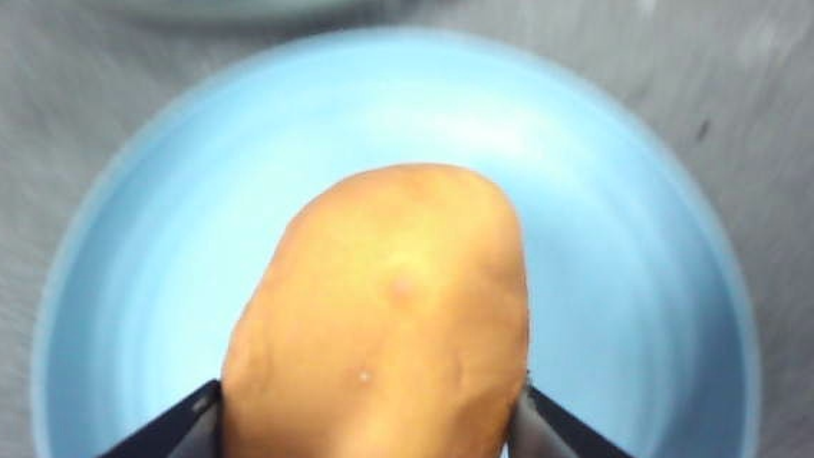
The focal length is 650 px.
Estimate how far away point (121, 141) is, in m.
0.233
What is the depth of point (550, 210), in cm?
21.2
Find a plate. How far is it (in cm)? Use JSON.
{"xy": [643, 346], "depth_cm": 19.9}
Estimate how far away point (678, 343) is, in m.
0.196
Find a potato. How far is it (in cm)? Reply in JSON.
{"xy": [375, 366], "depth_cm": 10.2}
